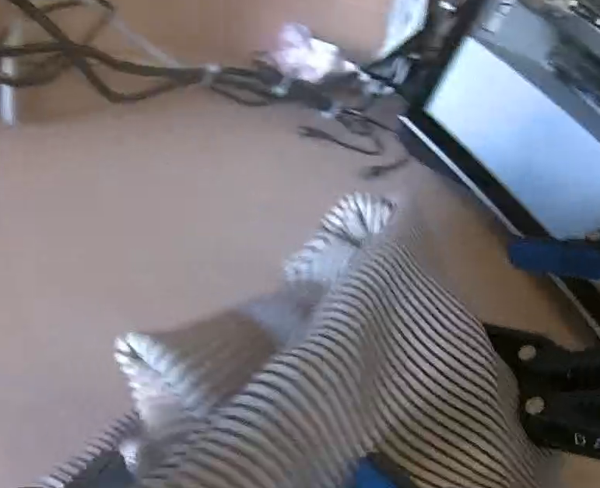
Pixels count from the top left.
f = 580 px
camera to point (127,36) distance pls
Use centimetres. 37.0 cm
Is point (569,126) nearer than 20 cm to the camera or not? nope
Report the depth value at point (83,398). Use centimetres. 20.5 cm
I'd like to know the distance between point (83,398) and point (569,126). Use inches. 15.1 in
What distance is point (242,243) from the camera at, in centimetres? 31.7 cm
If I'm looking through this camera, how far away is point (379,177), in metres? 0.450 m
